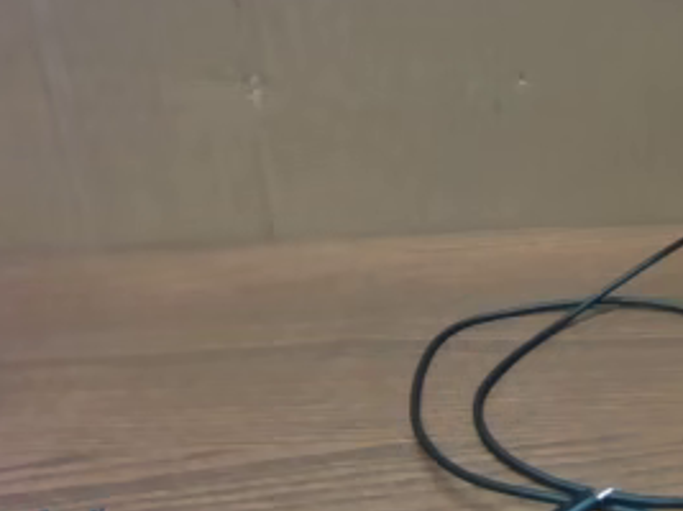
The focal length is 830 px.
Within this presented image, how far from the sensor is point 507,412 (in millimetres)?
415

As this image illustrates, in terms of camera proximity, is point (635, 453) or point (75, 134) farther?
point (75, 134)

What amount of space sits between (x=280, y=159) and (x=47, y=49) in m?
0.177

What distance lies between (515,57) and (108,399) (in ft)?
1.120

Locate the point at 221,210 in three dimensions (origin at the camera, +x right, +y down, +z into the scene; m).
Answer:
(-0.087, -0.034, 0.668)

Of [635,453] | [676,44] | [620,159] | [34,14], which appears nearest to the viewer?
[635,453]

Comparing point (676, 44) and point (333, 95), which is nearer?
point (676, 44)

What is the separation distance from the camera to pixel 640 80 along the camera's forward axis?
56.3 cm

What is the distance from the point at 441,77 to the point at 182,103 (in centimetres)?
18.9

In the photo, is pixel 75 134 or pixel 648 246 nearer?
pixel 648 246

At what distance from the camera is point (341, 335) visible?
51.4 centimetres

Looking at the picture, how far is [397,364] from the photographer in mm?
473

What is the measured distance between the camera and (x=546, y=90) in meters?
0.581

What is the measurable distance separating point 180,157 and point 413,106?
18.0 cm

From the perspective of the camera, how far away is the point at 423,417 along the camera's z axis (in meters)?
0.423

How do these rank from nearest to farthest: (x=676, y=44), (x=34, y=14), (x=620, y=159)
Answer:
(x=676, y=44), (x=620, y=159), (x=34, y=14)

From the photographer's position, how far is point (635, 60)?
0.559 metres

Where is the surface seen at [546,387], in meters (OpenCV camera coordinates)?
(0.109, 0.070, 0.431)

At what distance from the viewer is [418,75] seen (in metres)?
0.595

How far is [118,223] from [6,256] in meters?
0.091

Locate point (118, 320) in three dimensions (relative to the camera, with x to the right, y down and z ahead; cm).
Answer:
(-13.9, 4.2, 57.7)

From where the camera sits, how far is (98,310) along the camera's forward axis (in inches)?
23.38

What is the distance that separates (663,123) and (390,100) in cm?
20.0
